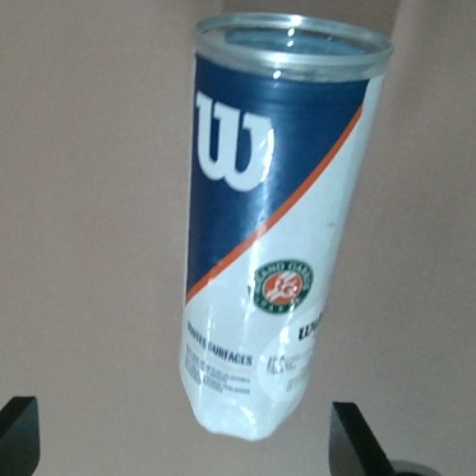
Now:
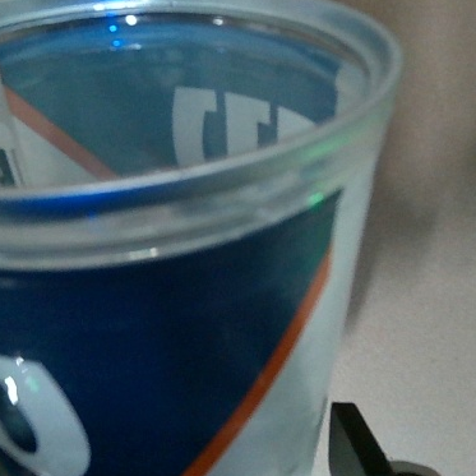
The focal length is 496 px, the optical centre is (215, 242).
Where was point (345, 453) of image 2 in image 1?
on the gripper
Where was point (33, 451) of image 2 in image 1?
on the gripper
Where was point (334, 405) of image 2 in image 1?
on the gripper
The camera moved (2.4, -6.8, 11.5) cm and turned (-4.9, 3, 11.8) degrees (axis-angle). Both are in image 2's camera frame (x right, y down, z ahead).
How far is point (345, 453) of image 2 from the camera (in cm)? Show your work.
Match in image 1: it moves with the camera, so can't triangulate
Depth by eye ≈ 13.1 cm
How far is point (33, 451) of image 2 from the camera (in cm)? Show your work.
Match in image 1: it moves with the camera, so can't triangulate
Depth by eye ≈ 10.2 cm
